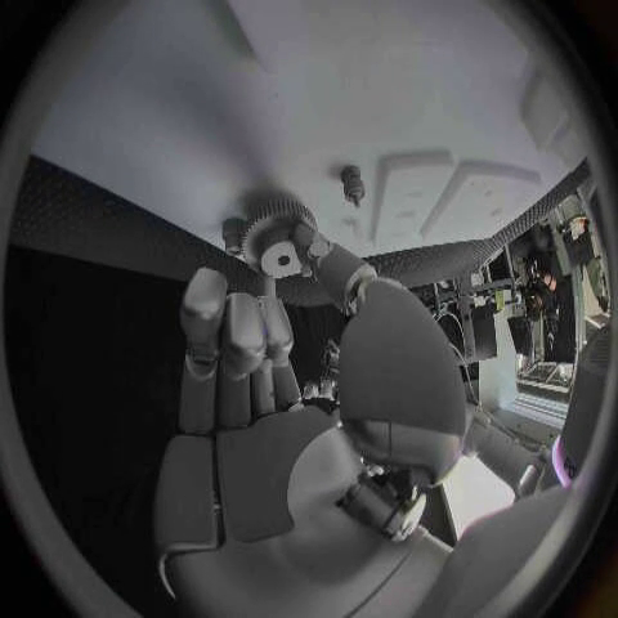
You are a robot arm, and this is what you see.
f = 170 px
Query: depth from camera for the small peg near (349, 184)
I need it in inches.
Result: approx. 3.8in
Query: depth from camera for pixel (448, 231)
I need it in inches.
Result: approx. 6.8in
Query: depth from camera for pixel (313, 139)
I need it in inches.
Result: approx. 3.0in
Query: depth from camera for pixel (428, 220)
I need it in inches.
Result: approx. 5.9in
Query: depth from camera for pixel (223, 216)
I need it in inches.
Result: approx. 5.0in
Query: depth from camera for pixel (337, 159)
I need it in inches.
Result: approx. 3.6in
